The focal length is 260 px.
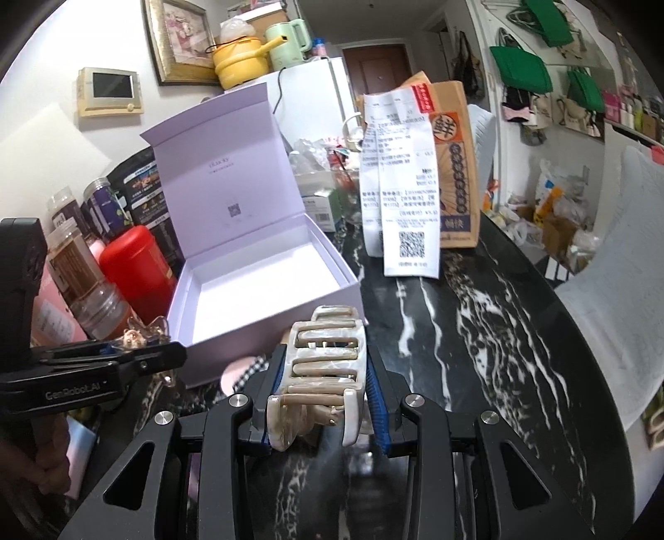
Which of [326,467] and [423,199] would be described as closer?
[326,467]

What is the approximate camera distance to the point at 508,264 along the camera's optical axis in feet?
0.95

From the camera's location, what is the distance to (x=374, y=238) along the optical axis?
0.34 m

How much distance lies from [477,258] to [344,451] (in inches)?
11.77

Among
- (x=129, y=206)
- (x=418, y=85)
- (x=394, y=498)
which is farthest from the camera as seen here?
(x=129, y=206)

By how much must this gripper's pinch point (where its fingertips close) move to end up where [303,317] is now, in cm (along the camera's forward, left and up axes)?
(11.4, 2.4, 0.4)

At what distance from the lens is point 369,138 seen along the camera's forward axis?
295mm

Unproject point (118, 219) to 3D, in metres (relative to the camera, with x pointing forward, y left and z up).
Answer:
(0.306, 0.344, 0.106)

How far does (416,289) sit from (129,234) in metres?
0.41

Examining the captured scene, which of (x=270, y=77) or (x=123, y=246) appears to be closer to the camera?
(x=123, y=246)

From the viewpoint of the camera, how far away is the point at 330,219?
17.83 inches

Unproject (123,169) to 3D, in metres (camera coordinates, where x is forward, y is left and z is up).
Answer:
(0.322, 0.375, 0.209)

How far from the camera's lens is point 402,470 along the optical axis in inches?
5.82

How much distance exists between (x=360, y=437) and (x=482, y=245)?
0.32m

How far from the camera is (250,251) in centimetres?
42.0

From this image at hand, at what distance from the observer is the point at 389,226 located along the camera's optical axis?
0.31 meters

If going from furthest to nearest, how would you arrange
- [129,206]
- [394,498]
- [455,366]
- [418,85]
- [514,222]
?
[514,222] → [129,206] → [418,85] → [455,366] → [394,498]

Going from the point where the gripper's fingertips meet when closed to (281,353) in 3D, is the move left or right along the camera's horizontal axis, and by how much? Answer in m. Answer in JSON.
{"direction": "left", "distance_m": 0.022}

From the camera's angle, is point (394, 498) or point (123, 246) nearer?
point (394, 498)

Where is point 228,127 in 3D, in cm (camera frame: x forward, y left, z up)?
(35.7, 16.9, 26.8)

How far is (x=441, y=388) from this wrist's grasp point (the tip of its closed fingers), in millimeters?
130

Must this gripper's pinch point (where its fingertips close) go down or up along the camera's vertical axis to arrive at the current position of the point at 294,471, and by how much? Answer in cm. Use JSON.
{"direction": "down", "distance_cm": 11.4}

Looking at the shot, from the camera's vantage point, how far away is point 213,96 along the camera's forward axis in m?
0.84

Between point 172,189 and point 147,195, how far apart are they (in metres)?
0.06

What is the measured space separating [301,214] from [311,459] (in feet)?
1.17

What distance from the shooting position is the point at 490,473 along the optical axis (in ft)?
0.14

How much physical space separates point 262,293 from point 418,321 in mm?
215
